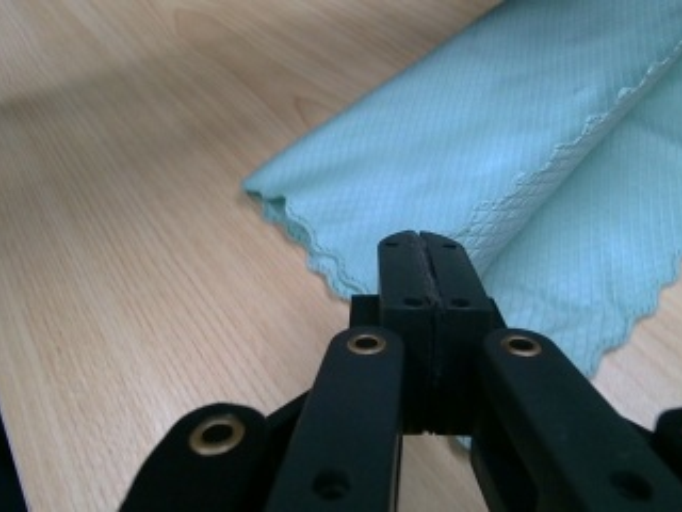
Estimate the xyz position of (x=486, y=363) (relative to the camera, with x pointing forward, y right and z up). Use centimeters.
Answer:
(7.0, 2.3, -1.7)

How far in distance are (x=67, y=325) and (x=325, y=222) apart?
0.284 feet

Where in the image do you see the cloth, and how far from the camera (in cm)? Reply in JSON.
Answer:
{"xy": [523, 137], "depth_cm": 16.3}

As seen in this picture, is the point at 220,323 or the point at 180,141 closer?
the point at 220,323

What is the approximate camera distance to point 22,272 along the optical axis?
168 millimetres

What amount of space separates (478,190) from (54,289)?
0.145 metres

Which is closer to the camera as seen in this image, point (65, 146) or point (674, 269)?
point (674, 269)

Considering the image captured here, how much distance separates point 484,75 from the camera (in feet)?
0.619

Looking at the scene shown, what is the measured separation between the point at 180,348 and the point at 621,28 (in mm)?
214

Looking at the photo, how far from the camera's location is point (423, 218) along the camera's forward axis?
0.485ft

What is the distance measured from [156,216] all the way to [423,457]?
125 mm

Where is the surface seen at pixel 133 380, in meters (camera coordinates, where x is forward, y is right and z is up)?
(0.136, -0.058, -0.035)

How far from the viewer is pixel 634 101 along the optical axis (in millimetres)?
166

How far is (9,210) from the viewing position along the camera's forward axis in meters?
0.190

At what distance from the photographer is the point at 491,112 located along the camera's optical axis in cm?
17.5

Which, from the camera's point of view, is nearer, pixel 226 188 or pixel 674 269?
pixel 674 269

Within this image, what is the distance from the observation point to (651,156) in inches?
6.01

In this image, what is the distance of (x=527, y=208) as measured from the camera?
14.0cm
